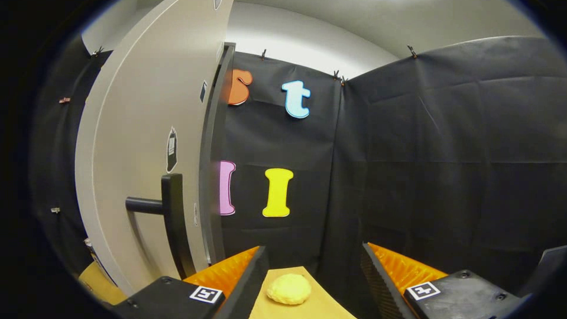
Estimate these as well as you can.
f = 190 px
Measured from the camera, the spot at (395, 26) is 107.3 cm away.
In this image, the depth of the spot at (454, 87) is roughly 42.7 cm.
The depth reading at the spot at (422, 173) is 54.7 cm.
